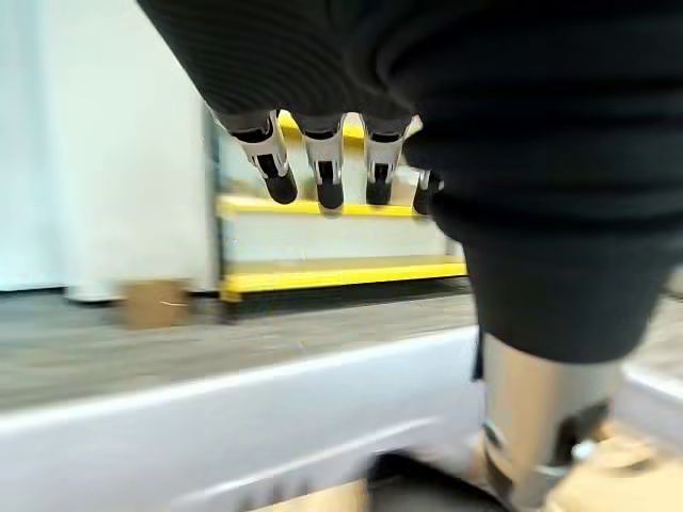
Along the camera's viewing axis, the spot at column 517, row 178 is 51 millimeters out.
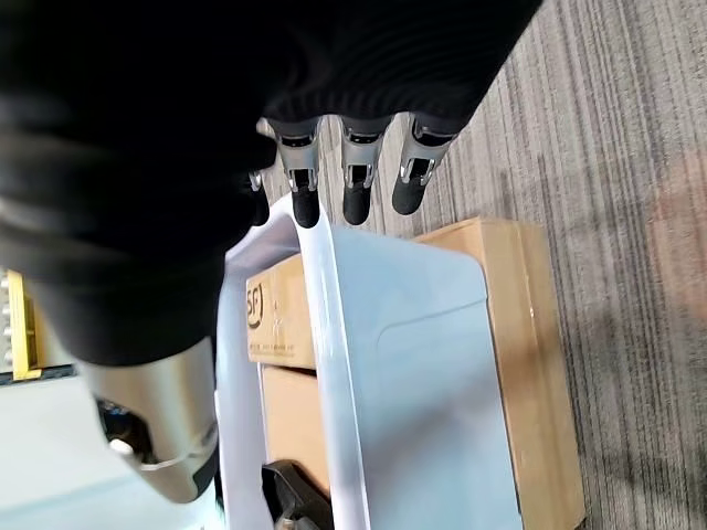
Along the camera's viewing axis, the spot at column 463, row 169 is 618 millimeters out.
